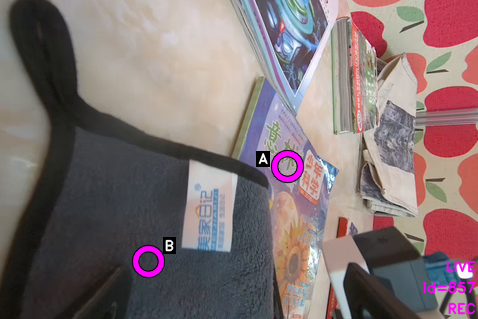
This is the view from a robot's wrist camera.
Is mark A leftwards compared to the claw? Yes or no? No.
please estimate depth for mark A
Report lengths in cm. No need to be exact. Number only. 23
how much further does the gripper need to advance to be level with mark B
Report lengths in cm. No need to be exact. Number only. 1
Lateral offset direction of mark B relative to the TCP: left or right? left
